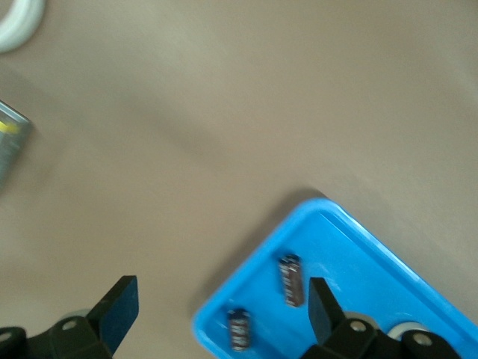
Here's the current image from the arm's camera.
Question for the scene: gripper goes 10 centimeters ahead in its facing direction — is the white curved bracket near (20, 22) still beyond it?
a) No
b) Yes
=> b)
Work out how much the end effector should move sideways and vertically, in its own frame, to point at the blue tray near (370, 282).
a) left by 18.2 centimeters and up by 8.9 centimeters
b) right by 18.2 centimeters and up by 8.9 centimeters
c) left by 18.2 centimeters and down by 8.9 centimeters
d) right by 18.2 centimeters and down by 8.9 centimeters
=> d)
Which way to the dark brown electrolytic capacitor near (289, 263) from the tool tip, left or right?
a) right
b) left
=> a)
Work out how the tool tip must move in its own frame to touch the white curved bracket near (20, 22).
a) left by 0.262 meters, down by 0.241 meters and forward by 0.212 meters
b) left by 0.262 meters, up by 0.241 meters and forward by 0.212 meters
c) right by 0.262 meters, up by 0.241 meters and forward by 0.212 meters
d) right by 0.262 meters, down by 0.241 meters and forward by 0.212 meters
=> b)
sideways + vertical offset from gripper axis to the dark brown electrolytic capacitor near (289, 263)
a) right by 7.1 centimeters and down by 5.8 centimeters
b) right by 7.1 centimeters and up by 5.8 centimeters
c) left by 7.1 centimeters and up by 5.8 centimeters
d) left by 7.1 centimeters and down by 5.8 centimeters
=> a)
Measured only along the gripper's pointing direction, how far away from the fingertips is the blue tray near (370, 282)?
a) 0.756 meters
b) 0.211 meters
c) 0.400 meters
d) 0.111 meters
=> b)
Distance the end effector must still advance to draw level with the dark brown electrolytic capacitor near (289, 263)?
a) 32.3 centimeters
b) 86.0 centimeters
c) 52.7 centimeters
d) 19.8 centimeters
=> d)
